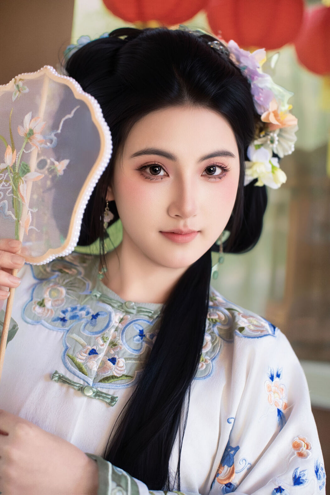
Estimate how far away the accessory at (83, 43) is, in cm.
86.0
